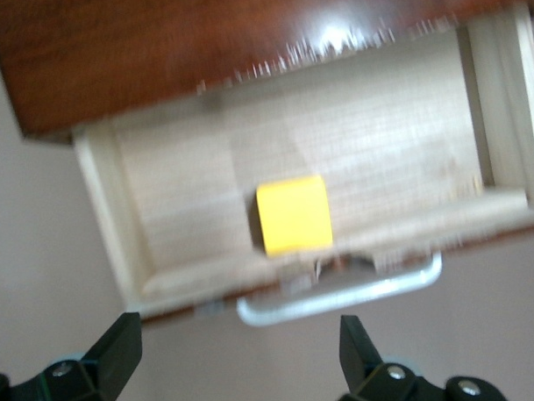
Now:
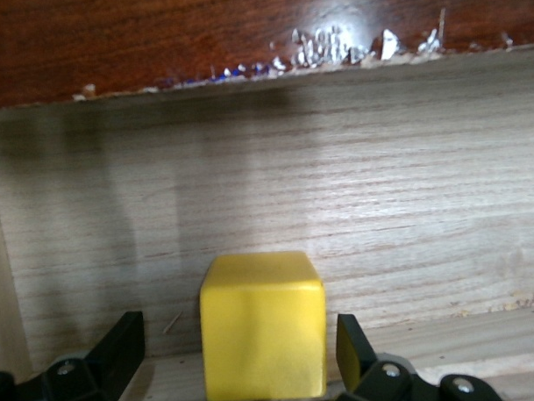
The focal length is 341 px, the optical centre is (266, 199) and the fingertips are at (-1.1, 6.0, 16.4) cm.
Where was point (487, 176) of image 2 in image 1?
[424, 112]
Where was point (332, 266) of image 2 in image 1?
[332, 184]
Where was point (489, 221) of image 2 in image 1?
[430, 141]
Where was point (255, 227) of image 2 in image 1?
[281, 166]
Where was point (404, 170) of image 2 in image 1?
[369, 115]
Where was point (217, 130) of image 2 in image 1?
[251, 108]
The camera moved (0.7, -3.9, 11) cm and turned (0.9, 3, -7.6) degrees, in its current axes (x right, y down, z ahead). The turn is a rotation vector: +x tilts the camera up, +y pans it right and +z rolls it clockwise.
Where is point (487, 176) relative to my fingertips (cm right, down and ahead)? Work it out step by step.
Match in image 1: (424, 112)
Lens distortion: small
Without the rotation = (424, 112) rotated by (-0.9, -3, 7.6) degrees = (412, 139)
Shift in x = 412 − 487 = -75 px
Pixels from centre = 412 − 266 = 146 px
Depth = (focal length × move right − pixels from centre × move ahead) ÷ shift = (341 × 0.7 − 146 × 11) ÷ (-75) = (238.7 − 1606) ÷ (-75) = -1367.3 ÷ (-75) = 18.2 cm
Right of the camera ≈ 12.0 cm
Down from the camera ≈ -1.2 cm
From the fingertips = (right, down, depth) − fingertips = (12.0, -1.2, 18.2) − (-1.1, 6.0, 16.4) = (13.1, -7.2, 1.8) cm
Would the fingertips close on that exact spot? no
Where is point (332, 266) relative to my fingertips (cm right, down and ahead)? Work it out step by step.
Match in image 1: (332, 184)
Lens distortion: small
Without the rotation = (332, 184) rotated by (-0.9, -3, 7.6) degrees = (315, 197)
Shift in y = 197 − 266 = -69 px
Pixels from centre = 197 − 199 = -2 px
Depth = (focal length × move down − pixels from centre × move ahead) ÷ shift = (341 × (-3.9) − (-2) × 11) ÷ (-69) = (-1329.9 − (-22)) ÷ (-69) = -1307.9 ÷ (-69) = 19.0 cm
Right of the camera = (x − centre x) × depth ÷ focal length = (332 − 266) × 19.0 ÷ 341 = 3.7 cm
Down from the camera = (y − centre y) × depth ÷ focal length = (266 − 199) × 19.0 ÷ 341 = 3.7 cm
From the fingertips = (right, down, depth) − fingertips = (3.7, 3.7, 19.0) − (-1.1, 6.0, 16.4) = (4.8, -2.3, 2.6) cm
Would the fingertips close on that exact spot? no
